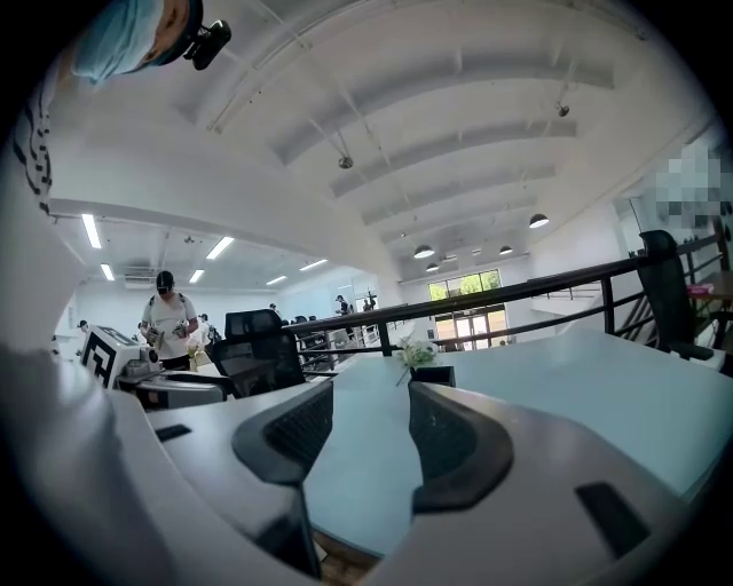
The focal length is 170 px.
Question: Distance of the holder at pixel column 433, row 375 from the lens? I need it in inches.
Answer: 14.2 in

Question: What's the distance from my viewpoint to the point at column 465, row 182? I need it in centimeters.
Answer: 356.8 cm

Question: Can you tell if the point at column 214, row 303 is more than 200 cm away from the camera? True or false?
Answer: True

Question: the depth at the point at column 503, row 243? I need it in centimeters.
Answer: 501.0 cm

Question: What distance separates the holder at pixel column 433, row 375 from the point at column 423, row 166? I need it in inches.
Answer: 162.7 in

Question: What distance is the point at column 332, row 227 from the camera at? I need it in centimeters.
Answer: 349.6 cm

